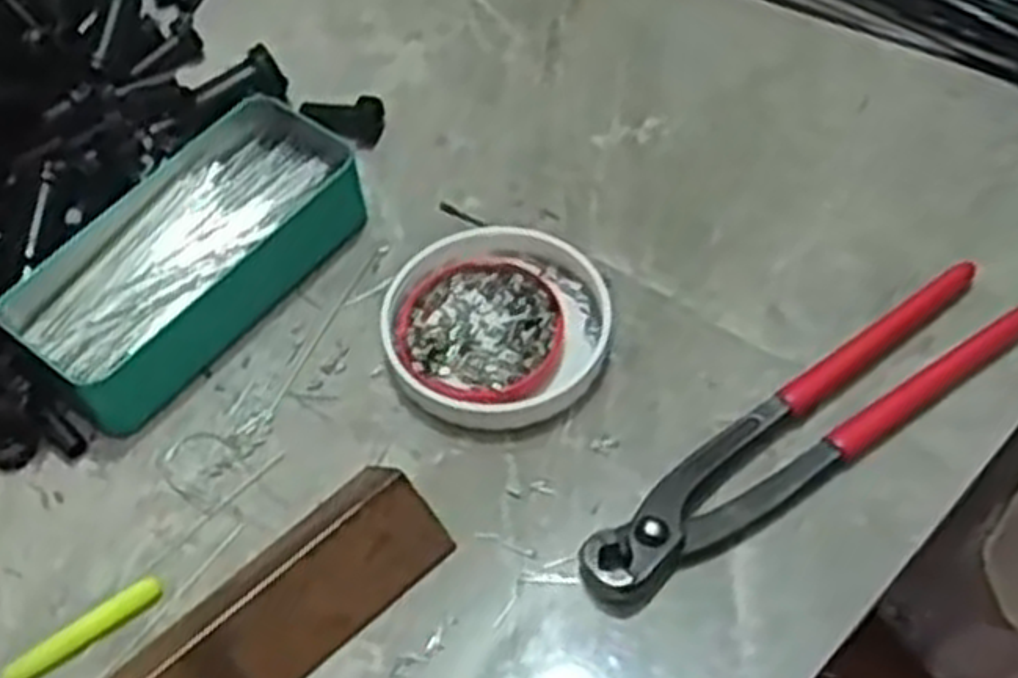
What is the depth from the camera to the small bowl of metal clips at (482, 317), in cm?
48.7
